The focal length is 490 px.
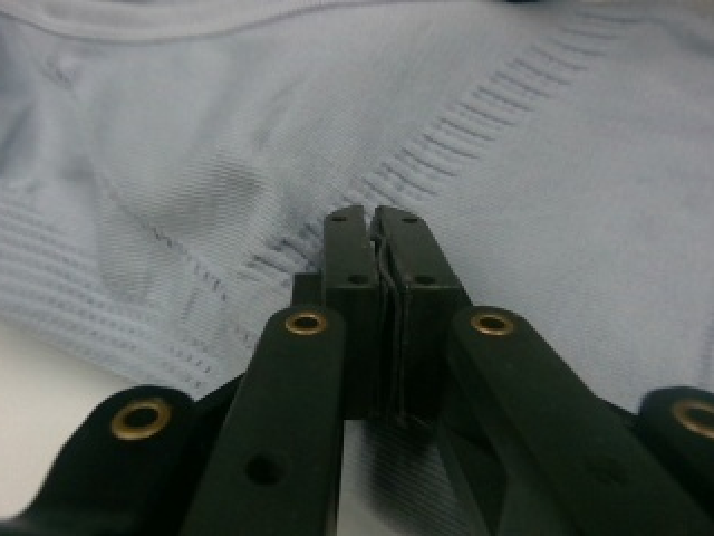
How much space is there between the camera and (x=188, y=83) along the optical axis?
0.133m

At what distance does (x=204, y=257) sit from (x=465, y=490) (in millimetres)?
72

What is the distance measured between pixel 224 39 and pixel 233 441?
0.122 meters

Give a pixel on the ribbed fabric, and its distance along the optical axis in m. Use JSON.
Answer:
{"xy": [139, 144], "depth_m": 0.128}

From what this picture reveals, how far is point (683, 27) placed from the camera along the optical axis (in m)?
0.134

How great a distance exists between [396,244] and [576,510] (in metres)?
0.054

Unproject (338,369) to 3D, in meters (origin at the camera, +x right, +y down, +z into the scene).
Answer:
(-0.003, 0.013, 0.064)

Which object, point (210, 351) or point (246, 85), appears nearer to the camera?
point (210, 351)

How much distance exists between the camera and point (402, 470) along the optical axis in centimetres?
8.8

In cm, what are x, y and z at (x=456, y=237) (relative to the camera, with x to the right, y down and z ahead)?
(2.2, -0.7, 10.8)

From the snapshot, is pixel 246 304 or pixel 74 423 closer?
pixel 246 304

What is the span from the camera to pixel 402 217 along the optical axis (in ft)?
0.332

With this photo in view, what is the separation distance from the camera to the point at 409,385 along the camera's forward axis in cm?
8.3

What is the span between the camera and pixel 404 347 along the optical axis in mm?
81

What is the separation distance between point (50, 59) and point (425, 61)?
0.118 meters

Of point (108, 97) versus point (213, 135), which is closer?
point (213, 135)

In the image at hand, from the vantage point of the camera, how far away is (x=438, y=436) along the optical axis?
81 mm

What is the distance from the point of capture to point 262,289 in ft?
0.345
